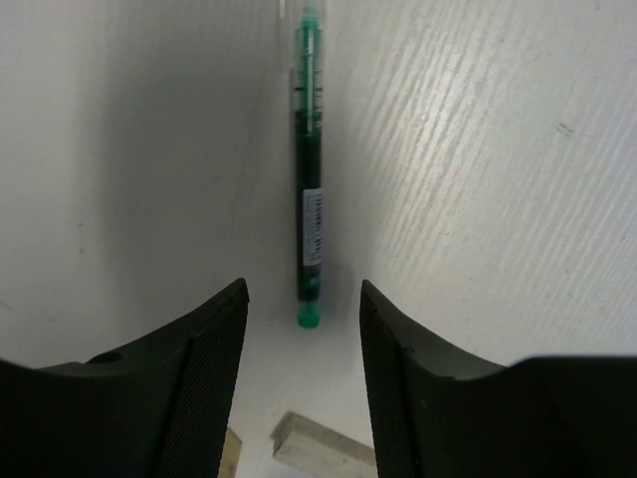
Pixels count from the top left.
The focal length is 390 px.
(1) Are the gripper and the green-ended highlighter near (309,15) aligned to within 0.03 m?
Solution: no
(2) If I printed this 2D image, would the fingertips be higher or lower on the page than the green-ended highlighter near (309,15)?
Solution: lower
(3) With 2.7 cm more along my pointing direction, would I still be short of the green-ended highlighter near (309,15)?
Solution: yes
